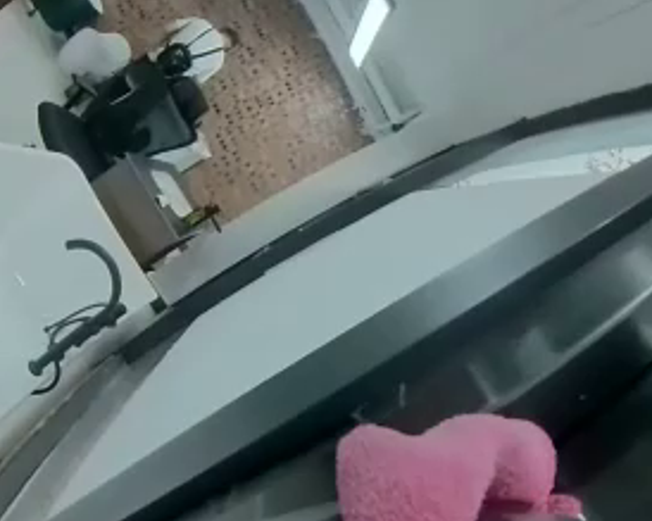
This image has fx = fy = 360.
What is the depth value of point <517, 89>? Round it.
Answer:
175 cm
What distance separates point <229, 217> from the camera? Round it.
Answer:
385 cm
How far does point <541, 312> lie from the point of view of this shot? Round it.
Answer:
14 cm
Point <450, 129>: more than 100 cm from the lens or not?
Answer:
yes
